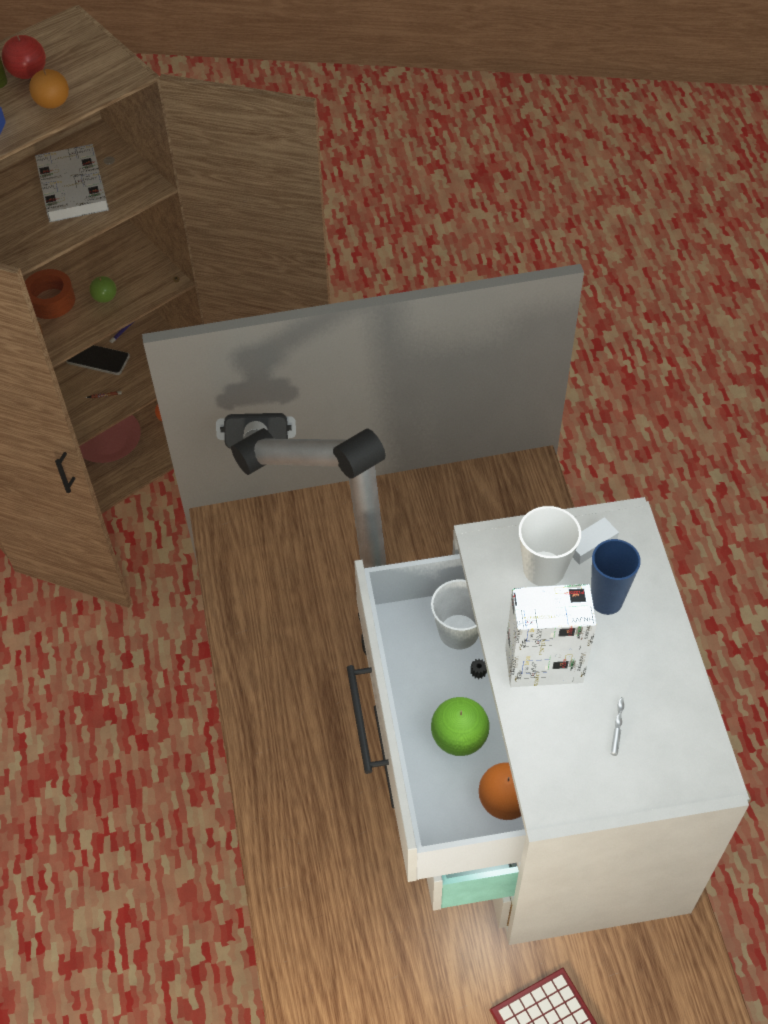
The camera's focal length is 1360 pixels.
- At what distance from the camera does the block at <594, 538> appear?
- 6.5 ft.
- So how far is point <696, 771> from point <273, 470>?
- 3.4 ft.
- Q: distance between point <234, 306> and point <357, 994>?
- 5.5 ft.
- Which is at less depth: point <234, 306> or point <585, 939>?
- Point <585, 939>.
- Say the depth of the cup at <454, 615>.
- 6.8 ft.
- point <273, 470> vs point <407, 703>, which is further away
- Point <273, 470>.
- Check if point <696, 771> is closer to camera than point <357, 994>.
- Yes.
- Give the depth of the gear at <478, 668> relative to the camera.
- 6.6 ft.
